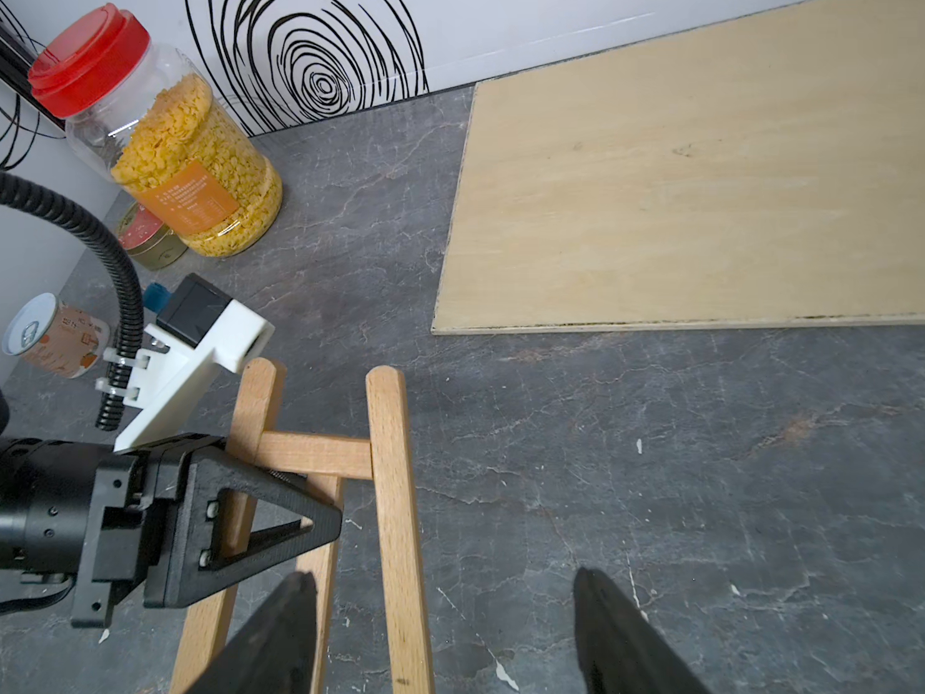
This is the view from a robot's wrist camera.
Estimate the camera's range to the plywood board seen at (801,164). Give it in cm. Spell it out.
thirty centimetres
Please report the left/right offset of the plywood board seen at (801,164) from the gripper. Give it in cm. Spell it out.
right by twenty-five centimetres
gripper cam: up or down to line up with the plywood board seen at (801,164)?
up
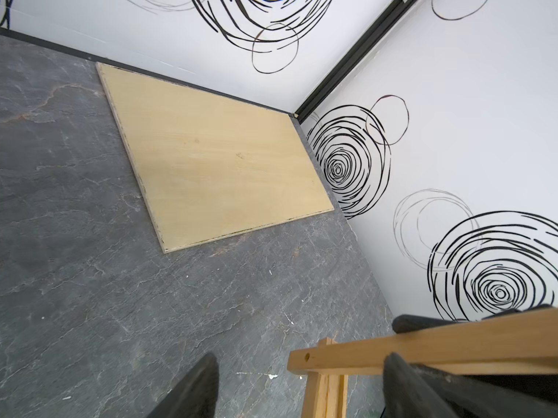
Estimate the camera's range to the plywood board seen at (228,178). Give it in cm. Spell it out.
forty-five centimetres
Please report the left/right offset of the plywood board seen at (228,178) from the gripper. Give it in cm. Spell it out.
left by fourteen centimetres
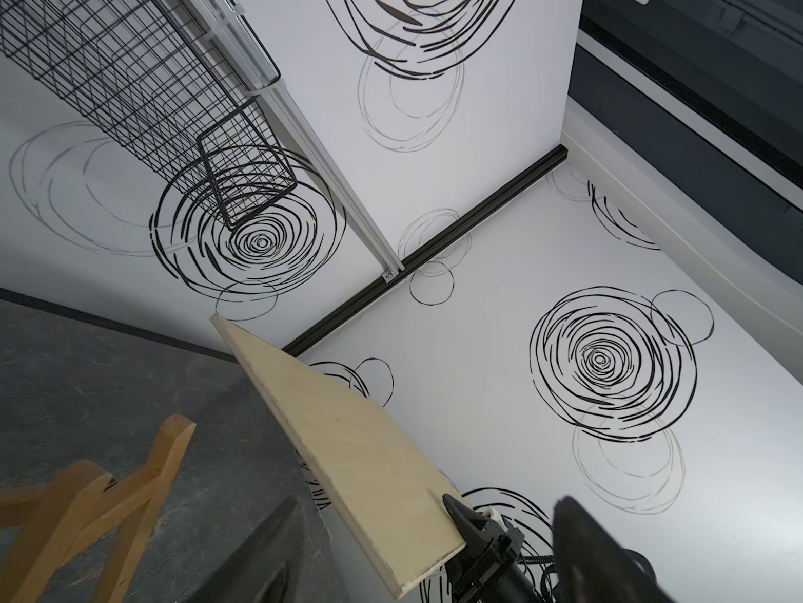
Estimate the camera's range to the easel seen at (66,512). Give it in cm. Spell it out.
sixteen centimetres
Please report the left/right offset of the easel seen at (66,512) from the gripper. Give it in cm. Spell it out.
left by seventeen centimetres
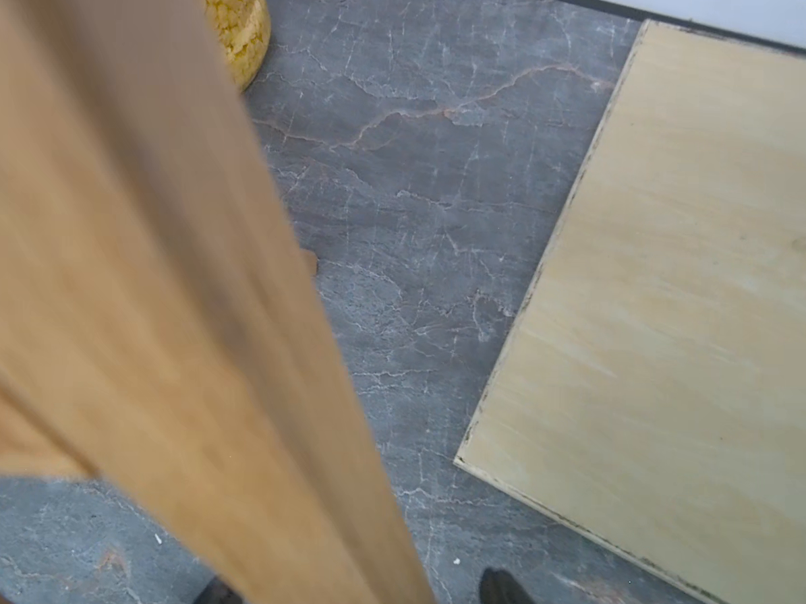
Estimate the camera's range to the plywood board seen at (755,393). Give it in cm. Spell it out.
twenty-one centimetres
Please report the left/right offset of the plywood board seen at (755,393) from the gripper. Give it in cm. Spell it out.
right by eighteen centimetres
